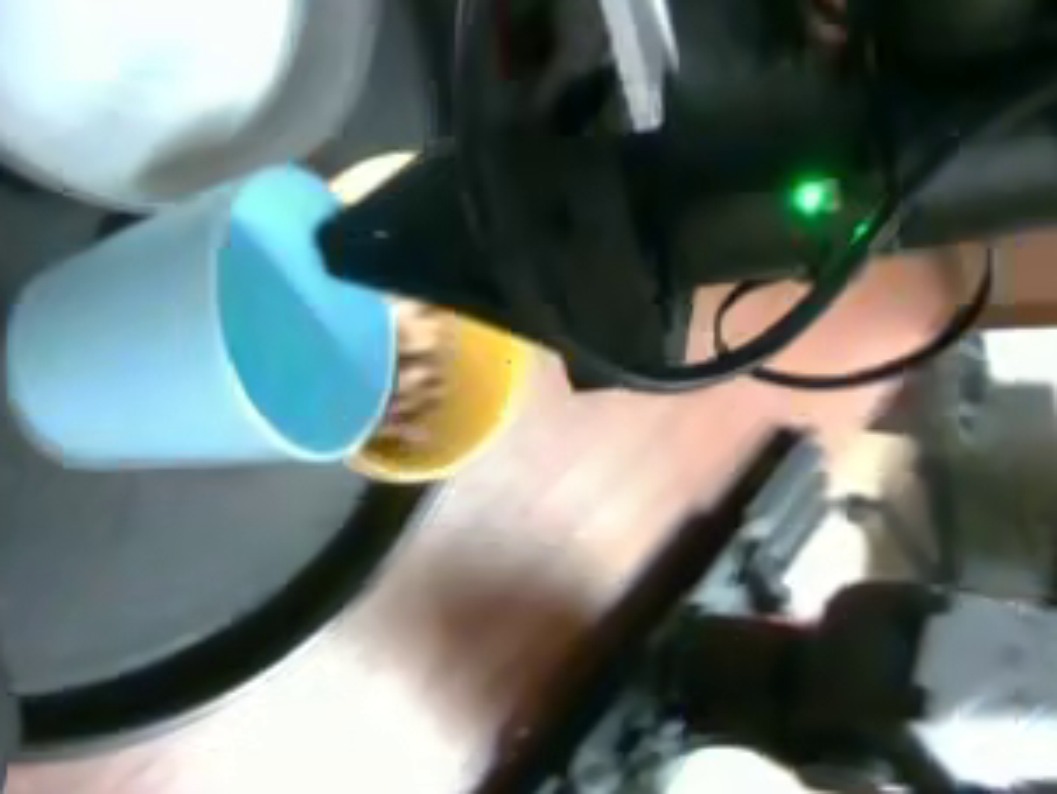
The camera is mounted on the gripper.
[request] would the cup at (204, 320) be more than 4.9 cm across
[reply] Yes.
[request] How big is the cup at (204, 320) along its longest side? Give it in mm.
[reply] 106 mm.
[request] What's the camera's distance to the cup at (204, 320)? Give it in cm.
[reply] 27.3 cm.
